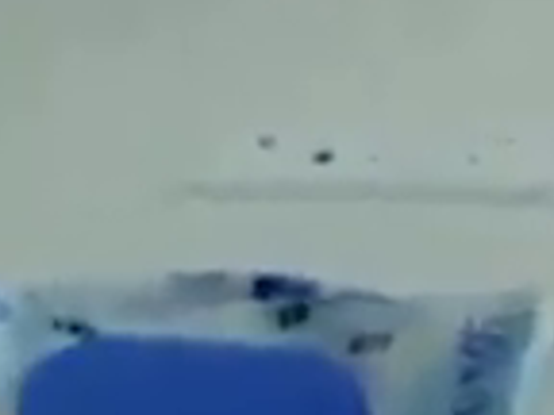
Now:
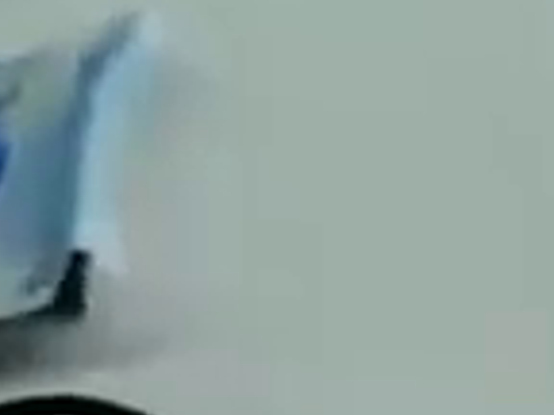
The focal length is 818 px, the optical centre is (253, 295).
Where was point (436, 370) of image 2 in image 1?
out of view
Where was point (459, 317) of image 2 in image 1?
out of view
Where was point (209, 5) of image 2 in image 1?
out of view
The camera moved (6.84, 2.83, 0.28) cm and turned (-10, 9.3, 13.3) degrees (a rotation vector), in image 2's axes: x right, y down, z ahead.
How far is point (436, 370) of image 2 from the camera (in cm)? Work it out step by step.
In image 1: out of view, so can't triangulate
Estimated depth ~ 15.4 cm
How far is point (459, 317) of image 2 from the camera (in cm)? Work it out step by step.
In image 1: out of view, so can't triangulate
Estimated depth ~ 15.9 cm
